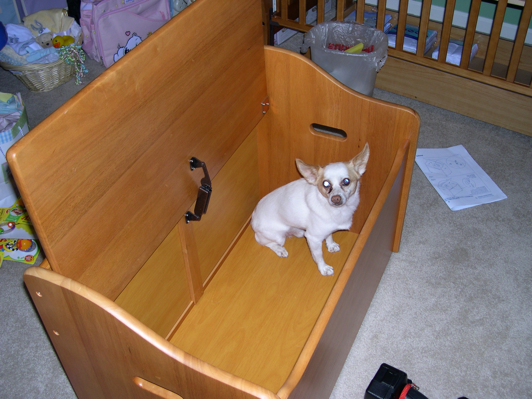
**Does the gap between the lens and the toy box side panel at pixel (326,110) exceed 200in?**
Nope

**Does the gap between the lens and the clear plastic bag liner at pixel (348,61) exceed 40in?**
Yep

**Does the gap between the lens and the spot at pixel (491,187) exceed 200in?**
Nope

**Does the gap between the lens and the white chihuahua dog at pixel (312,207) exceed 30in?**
Yep

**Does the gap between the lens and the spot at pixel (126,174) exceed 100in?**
Nope

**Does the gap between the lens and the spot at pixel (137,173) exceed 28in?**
Yep

